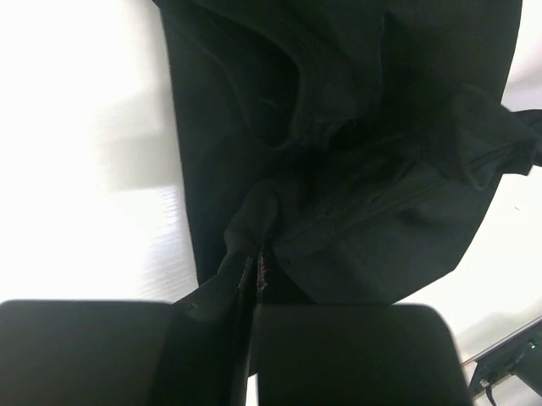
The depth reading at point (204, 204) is 6.6 in.
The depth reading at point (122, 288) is 7.0 in.
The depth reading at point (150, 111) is 5.7 in.
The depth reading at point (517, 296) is 16.1 in.
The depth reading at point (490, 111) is 7.2 in.
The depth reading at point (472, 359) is 17.3 in.
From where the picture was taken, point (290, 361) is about 1.2 in away.
